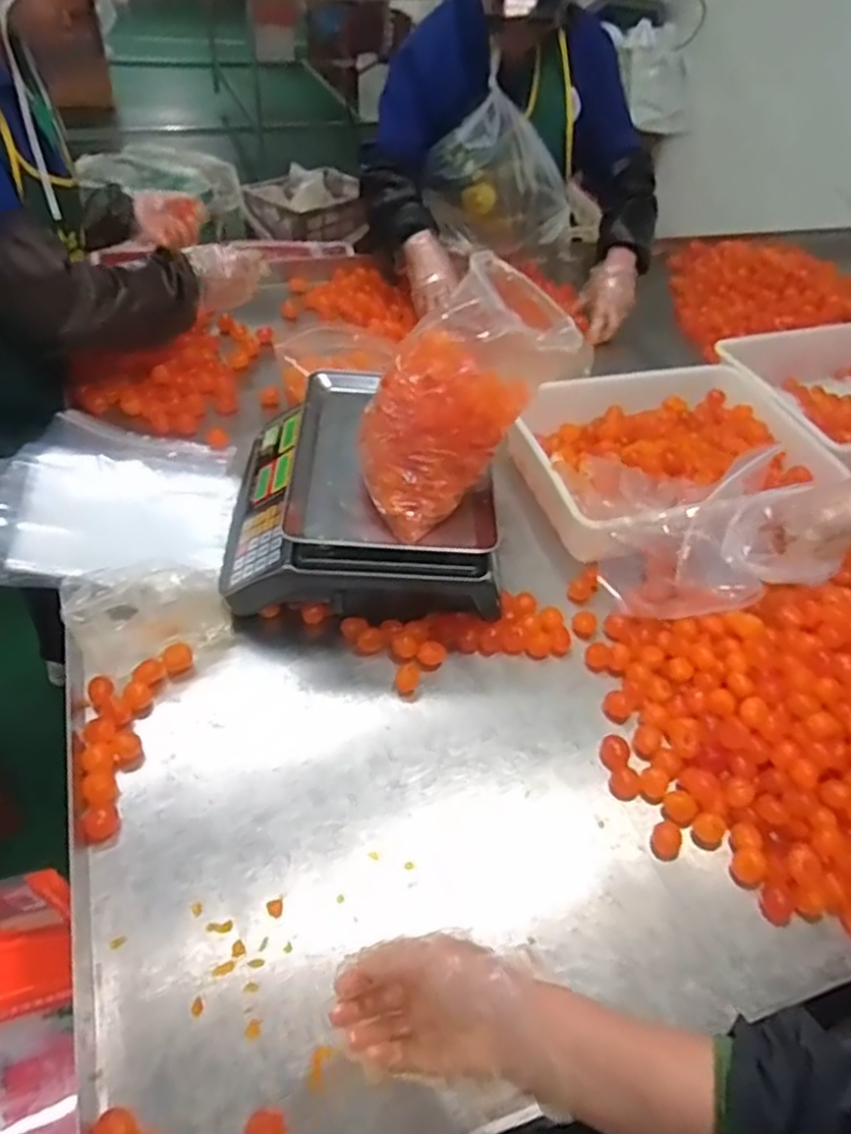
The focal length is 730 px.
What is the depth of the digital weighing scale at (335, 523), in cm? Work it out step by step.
Edges: (230, 525), (497, 525)
Real span ≈ 33.7 cm
Span in pixels = 497 - 230 = 267 px
Distance = focal length * real span / span in pixels = 730 * 33.7 / 267 = 92.1 cm
